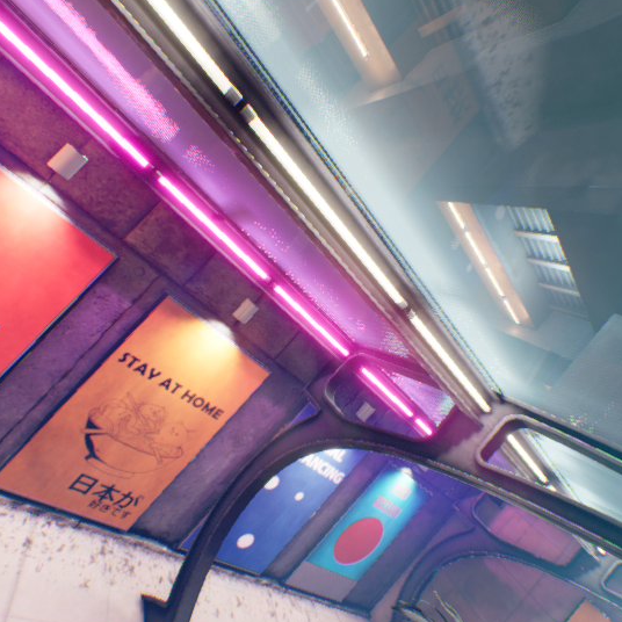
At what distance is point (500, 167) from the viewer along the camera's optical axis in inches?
382

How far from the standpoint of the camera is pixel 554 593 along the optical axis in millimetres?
9561

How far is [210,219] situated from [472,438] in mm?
4878

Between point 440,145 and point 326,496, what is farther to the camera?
point 440,145

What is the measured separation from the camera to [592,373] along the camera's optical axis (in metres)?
12.4

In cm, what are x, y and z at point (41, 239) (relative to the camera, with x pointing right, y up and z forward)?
(-397, 105, 575)

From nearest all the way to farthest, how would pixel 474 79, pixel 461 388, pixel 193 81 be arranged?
pixel 193 81
pixel 461 388
pixel 474 79

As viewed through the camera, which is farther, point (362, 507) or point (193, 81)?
point (362, 507)

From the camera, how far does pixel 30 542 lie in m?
6.39

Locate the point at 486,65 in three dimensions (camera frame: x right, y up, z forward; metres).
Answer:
(4.06, 5.62, 8.49)

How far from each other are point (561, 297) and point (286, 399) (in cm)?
1600

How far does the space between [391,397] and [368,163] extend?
10423 millimetres

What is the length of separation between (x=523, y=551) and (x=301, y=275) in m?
9.34

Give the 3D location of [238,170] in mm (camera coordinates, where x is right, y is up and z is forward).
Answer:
(-1248, 2453, 6638)

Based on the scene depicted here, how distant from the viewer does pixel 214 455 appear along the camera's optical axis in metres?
8.15

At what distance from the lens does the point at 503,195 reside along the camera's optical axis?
11.5 metres

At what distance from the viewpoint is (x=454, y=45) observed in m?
11.0

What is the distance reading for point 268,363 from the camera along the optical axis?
798 cm

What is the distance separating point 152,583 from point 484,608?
30.6ft

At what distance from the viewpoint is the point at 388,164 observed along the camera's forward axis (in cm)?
1392

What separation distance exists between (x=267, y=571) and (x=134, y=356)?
23.6ft

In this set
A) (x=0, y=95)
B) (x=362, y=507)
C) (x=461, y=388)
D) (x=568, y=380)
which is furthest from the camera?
(x=568, y=380)

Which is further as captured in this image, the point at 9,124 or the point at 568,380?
the point at 568,380
